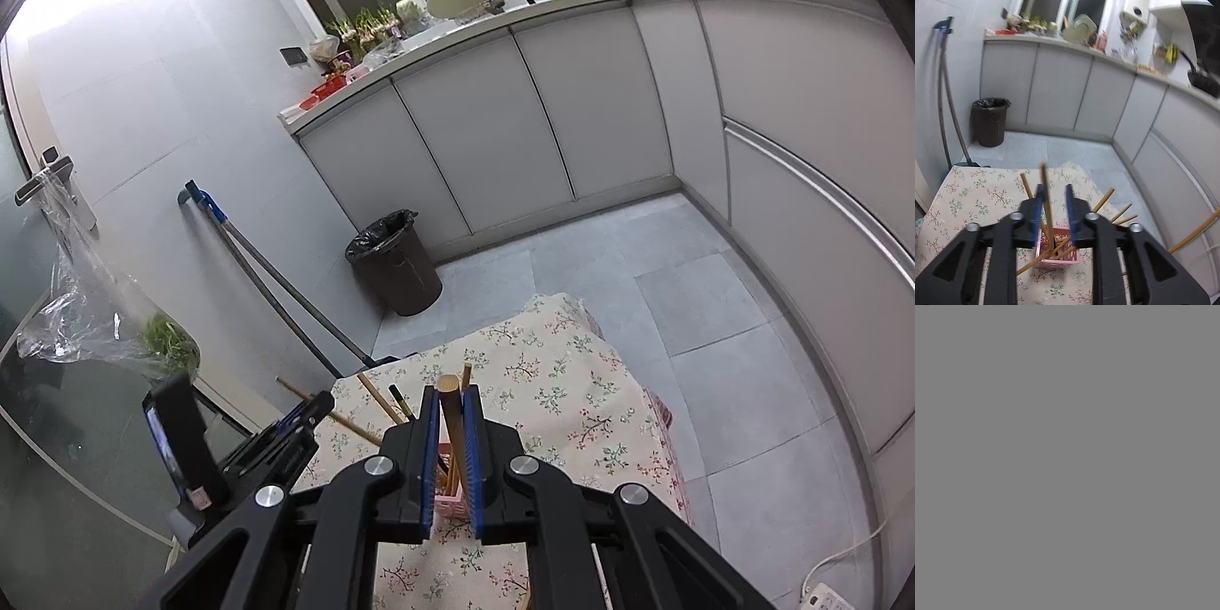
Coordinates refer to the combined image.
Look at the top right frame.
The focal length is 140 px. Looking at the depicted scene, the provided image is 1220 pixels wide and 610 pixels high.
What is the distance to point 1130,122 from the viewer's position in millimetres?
1088

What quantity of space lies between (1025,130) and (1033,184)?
0.836m

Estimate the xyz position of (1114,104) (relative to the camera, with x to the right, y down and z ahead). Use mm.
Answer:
(399, -409, 1140)

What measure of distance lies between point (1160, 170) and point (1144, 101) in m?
0.520

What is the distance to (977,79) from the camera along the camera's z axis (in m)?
0.789

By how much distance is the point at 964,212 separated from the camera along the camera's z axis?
0.287m

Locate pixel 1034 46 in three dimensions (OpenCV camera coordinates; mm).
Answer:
(-208, -727, 778)

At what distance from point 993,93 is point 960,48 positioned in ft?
1.640

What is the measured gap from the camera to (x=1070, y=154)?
3.586 feet

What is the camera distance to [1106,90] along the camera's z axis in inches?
41.75

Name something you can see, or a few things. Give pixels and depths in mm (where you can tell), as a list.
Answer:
- mop (951, 102): 400 mm
- dark bin (991, 122): 812 mm
- pink slotted basket (1065, 257)
- floral tablecloth (971, 195): 333 mm

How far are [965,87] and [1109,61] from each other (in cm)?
102.4

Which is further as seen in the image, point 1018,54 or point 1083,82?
point 1083,82

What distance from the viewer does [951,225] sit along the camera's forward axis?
9.50 inches

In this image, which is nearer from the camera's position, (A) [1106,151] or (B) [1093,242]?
(B) [1093,242]

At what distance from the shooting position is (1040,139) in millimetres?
1161

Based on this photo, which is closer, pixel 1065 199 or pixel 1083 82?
pixel 1065 199

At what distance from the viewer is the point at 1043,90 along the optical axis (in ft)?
3.257
